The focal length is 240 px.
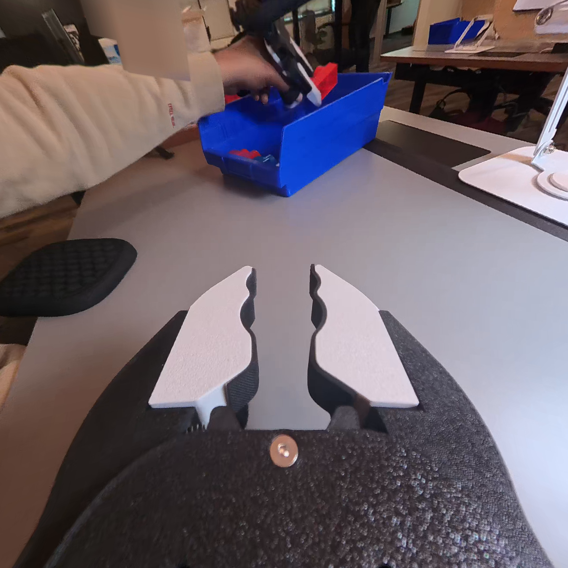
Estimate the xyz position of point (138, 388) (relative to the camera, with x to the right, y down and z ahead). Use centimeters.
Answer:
(-4.0, 2.9, 6.6)

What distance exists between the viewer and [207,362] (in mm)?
73

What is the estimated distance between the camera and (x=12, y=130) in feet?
0.841

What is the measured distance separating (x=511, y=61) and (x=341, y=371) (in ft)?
6.088

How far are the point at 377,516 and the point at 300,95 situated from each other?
0.522 metres

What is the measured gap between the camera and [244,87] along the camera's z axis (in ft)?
1.258

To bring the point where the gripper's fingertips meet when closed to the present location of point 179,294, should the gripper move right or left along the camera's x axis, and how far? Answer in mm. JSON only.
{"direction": "left", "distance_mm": 121}

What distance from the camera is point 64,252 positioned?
13.19 inches

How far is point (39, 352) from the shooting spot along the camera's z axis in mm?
249

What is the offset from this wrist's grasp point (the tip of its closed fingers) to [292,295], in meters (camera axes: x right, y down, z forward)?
(0.009, 0.020, 0.107)

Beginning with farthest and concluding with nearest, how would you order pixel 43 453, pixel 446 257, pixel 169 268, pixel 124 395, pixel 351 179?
pixel 351 179 > pixel 169 268 > pixel 446 257 > pixel 43 453 > pixel 124 395

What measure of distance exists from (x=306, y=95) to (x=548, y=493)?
0.531 meters

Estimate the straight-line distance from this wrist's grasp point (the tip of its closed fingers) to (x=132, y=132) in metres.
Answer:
0.339

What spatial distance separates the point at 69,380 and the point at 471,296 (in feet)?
1.251

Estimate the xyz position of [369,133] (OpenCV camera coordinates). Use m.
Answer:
(0.165, -0.291, 0.461)

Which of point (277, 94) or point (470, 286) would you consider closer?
point (470, 286)

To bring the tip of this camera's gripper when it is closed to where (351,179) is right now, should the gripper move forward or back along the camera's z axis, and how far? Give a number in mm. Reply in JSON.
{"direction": "forward", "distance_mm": 253}

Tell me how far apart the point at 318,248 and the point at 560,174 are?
326mm

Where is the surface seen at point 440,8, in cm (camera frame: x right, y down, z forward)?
(230.9, -406.3, 351.3)

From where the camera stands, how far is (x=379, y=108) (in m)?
0.438

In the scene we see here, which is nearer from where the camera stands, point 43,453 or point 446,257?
point 43,453

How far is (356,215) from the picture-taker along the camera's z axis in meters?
0.328

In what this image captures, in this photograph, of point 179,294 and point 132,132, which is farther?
point 132,132

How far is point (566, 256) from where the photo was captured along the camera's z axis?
234mm

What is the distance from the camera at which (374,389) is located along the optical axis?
0.216 ft

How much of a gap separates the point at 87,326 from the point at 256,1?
1.469 feet

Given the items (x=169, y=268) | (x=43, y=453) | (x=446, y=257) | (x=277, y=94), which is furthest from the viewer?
(x=277, y=94)
